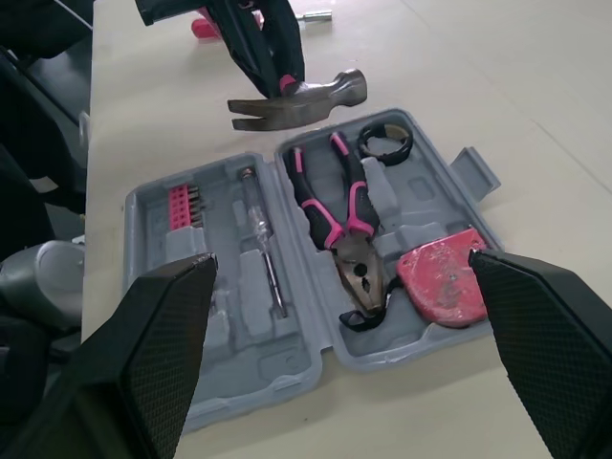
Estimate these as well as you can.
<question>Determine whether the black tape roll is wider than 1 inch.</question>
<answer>yep</answer>
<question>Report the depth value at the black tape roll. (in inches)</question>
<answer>around 12.3 inches</answer>
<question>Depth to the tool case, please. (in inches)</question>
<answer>around 8.7 inches</answer>
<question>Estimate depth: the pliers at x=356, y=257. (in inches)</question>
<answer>around 9.7 inches</answer>
